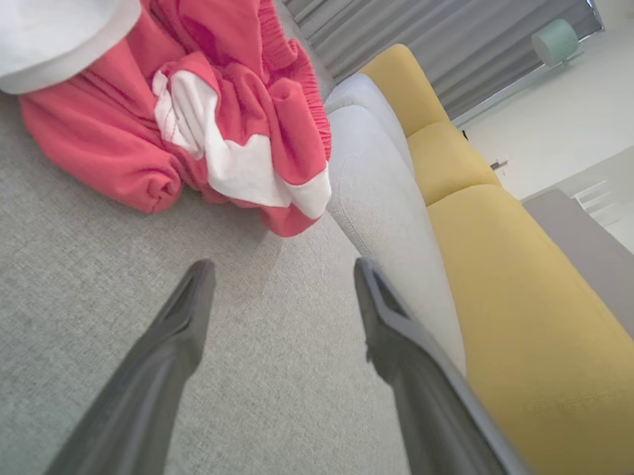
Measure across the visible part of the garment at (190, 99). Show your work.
Physical size: about 15.6 cm
Edge pixels: (20, 99), (320, 99)
Size in the image = 320 - 20 = 300 px
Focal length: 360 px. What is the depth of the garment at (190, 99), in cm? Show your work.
Distance from the camera = focal length * physical size / size in the image = 360 * 15.6 / 300 = 18.7 cm
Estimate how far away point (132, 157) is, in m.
0.15
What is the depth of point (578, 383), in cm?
70.4
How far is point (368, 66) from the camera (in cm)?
267.0
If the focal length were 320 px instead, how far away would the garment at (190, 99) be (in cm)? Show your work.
Distance from the camera = focal length * physical size / size in the image = 320 * 15.6 / 300 = 16.6 cm
